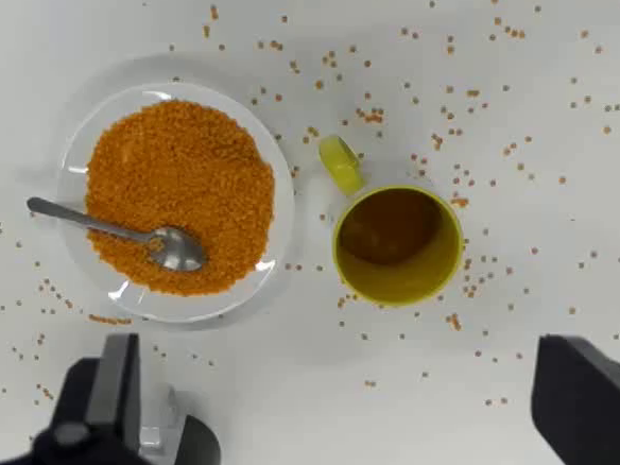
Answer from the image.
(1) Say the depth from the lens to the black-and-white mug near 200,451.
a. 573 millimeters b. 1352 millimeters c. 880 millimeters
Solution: a.
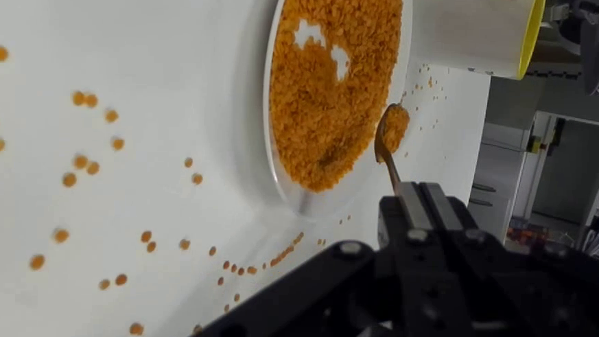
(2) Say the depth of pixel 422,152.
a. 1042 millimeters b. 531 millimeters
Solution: b.
